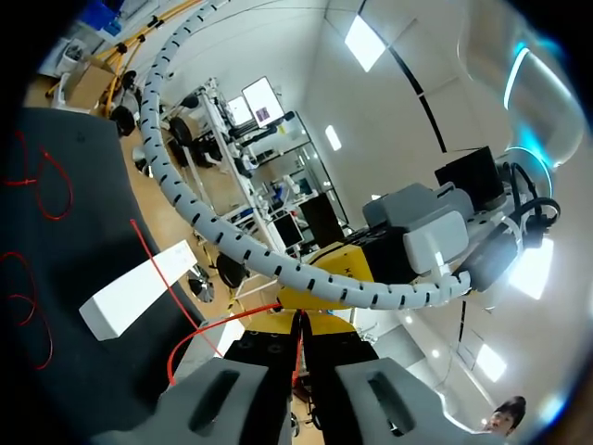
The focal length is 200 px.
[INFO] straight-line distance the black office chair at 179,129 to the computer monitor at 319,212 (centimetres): 175.7
